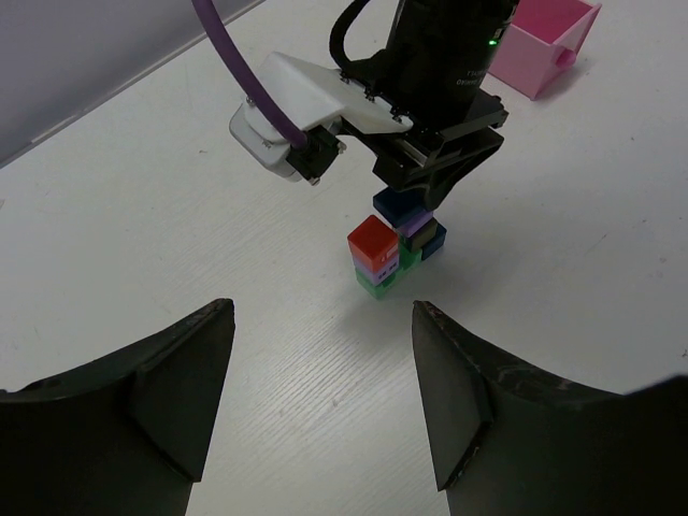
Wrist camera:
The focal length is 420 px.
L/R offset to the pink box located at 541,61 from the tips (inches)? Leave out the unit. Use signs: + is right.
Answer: 8
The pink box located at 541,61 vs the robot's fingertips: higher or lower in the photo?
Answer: higher
